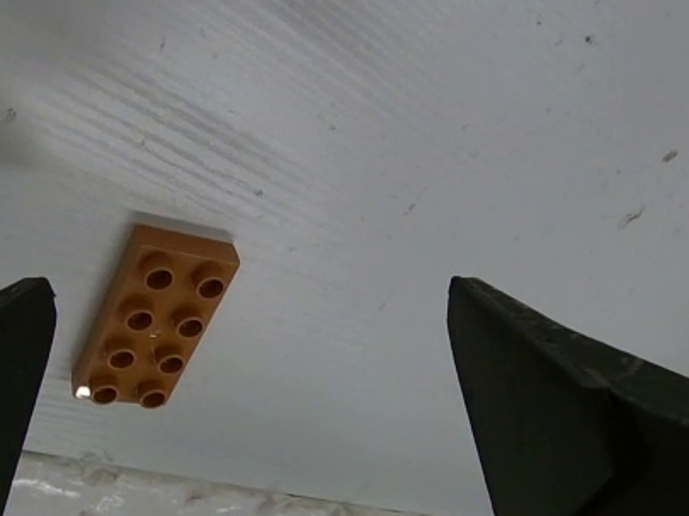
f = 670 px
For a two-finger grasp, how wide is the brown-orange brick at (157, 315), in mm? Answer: about 32 millimetres
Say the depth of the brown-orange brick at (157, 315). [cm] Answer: about 19.8 centimetres
